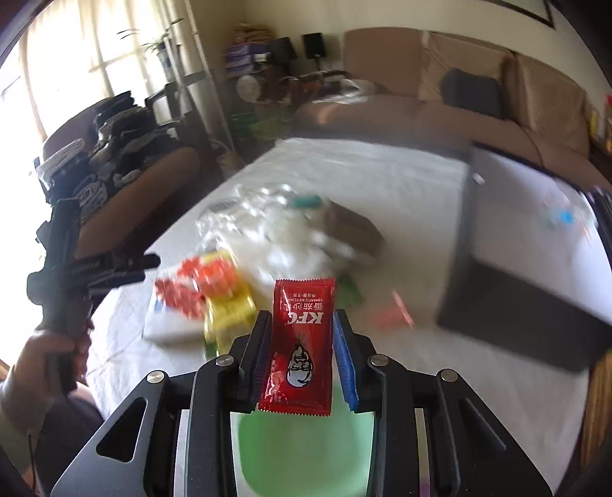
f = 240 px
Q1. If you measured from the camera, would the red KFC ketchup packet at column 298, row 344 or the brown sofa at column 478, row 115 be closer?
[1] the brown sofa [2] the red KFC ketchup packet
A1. [2] the red KFC ketchup packet

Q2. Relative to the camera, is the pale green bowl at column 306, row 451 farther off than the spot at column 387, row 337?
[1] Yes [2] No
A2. [2] No

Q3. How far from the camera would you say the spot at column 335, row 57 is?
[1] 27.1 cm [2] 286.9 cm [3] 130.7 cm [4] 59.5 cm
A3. [3] 130.7 cm

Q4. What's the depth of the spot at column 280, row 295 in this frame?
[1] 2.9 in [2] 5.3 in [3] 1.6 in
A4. [2] 5.3 in

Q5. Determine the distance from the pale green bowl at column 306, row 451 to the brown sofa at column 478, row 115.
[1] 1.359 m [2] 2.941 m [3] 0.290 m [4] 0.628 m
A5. [1] 1.359 m

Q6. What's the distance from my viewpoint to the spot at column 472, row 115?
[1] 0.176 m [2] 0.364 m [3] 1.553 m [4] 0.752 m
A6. [4] 0.752 m

